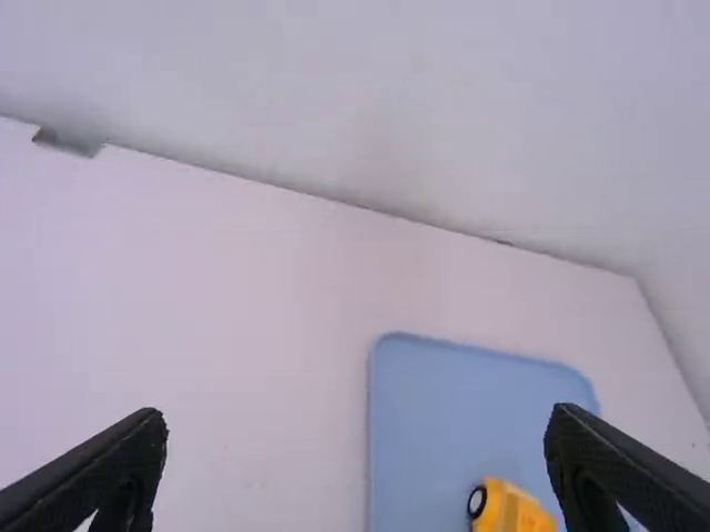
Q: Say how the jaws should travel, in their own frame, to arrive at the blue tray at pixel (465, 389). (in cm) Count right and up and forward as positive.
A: (+11.3, -24.1, +28.9)
